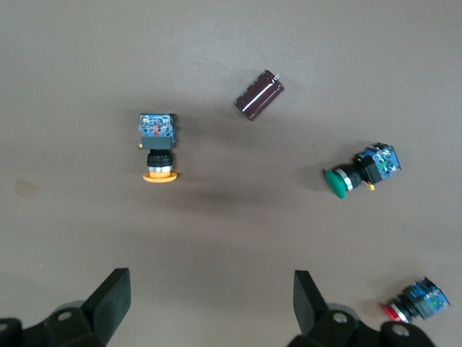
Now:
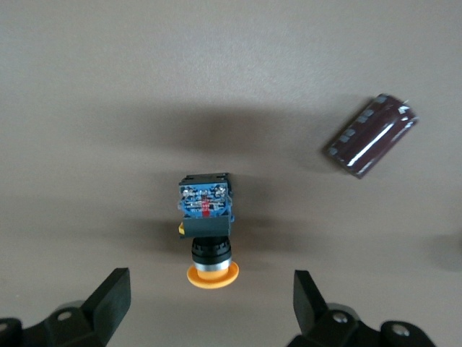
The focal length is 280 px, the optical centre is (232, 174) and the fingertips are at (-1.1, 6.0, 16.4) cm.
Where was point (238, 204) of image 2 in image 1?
[179, 134]
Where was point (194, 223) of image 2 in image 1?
[148, 140]
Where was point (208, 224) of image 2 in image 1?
[157, 141]
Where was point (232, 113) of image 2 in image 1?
[178, 75]
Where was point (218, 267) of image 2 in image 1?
[163, 170]
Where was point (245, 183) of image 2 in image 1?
[184, 121]
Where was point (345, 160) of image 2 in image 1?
[241, 107]
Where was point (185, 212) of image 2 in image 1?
[143, 132]
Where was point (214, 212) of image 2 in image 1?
[161, 133]
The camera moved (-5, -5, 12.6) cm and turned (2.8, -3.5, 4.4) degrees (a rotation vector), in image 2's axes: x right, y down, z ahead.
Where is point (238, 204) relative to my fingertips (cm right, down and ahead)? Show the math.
In image 1: (179, 134)
Lens distortion: small
Without the rotation = (179, 134) rotated by (-2.8, 3.5, -4.4) degrees = (194, 152)
Shift in y = 152 - 204 = -52 px
Pixels from centre = 152 - 174 = -22 px
Depth = (focal length * move down - pixels from centre * move ahead) / shift = (280 * (-5) - (-22) * 12.6) / (-52) = (-1400 - (-277.2)) / (-52) = -1122.8 / (-52) = 21.6 cm
Right of the camera = (x - centre x) * depth / focal length = (238 - 232) * 21.6 / 280 = 0.5 cm
Down from the camera = (y - centre y) * depth / focal length = (204 - 174) * 21.6 / 280 = 2.3 cm
From the fingertips = (right, down, depth) - fingertips = (0.5, 2.3, 21.6) - (-1.1, 6.0, 16.4) = (1.6, -3.7, 5.2) cm
Would closing now pinch that exact spot? no
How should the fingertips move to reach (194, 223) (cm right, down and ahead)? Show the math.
In image 1: (148, 140)
Lens distortion: small
Without the rotation = (148, 140) rotated by (-2.8, 3.5, -4.4) degrees = (165, 160)
Shift in y = 160 - 223 = -63 px
Pixels from centre = 160 - 174 = -14 px
Depth = (focal length * move down - pixels from centre * move ahead) / shift = (280 * (-5) - (-14) * 12.6) / (-63) = (-1400 - (-176.4)) / (-63) = -1223.6 / (-63) = 19.4 cm
Right of the camera = (x - centre x) * depth / focal length = (194 - 232) * 19.4 / 280 = -2.6 cm
Down from the camera = (y - centre y) * depth / focal length = (223 - 174) * 19.4 / 280 = 3.4 cm
From the fingertips = (right, down, depth) - fingertips = (-2.6, 3.4, 19.4) - (-1.1, 6.0, 16.4) = (-1.5, -2.6, 3.0) cm
Would closing now pinch that exact spot? no
